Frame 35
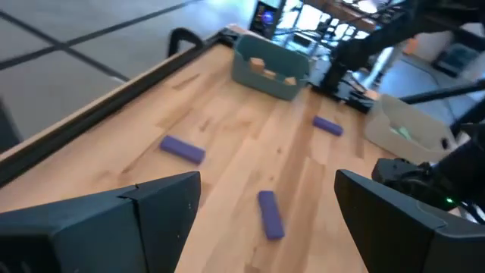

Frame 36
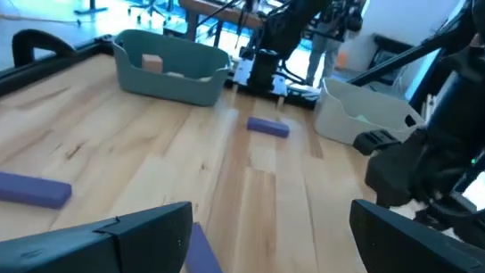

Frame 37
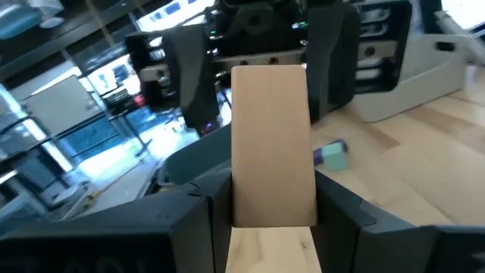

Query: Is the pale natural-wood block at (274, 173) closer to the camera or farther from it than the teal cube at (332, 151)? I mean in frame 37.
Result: closer
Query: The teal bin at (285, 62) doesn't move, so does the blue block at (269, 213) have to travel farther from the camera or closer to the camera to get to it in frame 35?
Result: farther
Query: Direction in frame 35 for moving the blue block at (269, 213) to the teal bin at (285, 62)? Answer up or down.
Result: up
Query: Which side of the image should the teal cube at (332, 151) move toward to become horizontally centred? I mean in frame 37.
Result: left
